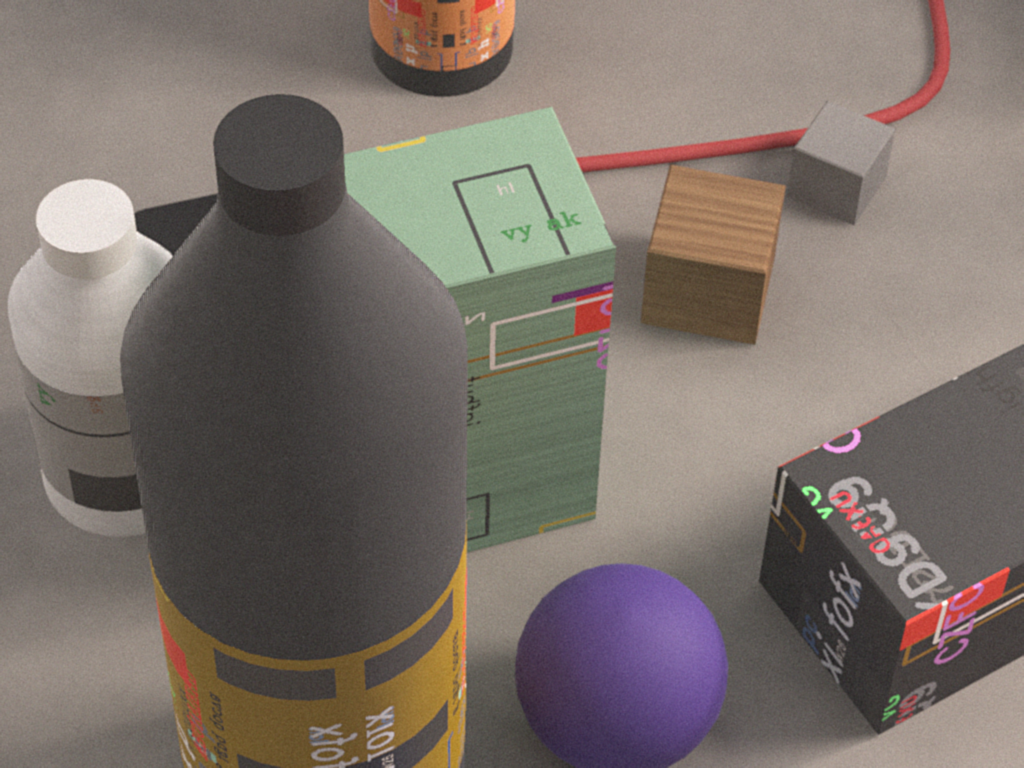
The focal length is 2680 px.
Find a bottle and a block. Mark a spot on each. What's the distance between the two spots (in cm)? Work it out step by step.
Bottle: at (82, 349), depth ≈ 84.8 cm
Block: at (711, 254), depth ≈ 95.1 cm
Offset in the image plane ≈ 20.9 cm
Depth offset = 95.1 - 84.8 = 10.3 cm
Distance = sqrt(offset in the image plane^2 + depth offset^2) = sqrt(20.9^2 + 10.3^2) = 23.3 cm
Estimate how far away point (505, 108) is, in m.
1.050
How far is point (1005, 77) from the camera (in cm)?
106.5
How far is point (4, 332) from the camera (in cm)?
97.8
